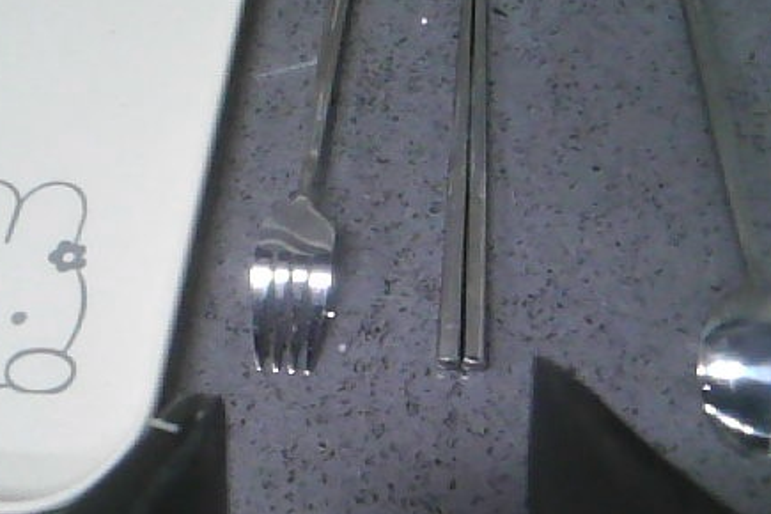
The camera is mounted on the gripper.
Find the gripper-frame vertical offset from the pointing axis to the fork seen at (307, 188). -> 20 mm down
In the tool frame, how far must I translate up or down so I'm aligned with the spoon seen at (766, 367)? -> 56 mm down
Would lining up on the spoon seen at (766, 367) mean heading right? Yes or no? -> yes
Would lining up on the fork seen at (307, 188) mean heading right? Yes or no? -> no
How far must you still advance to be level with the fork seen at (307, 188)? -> roughly 168 mm
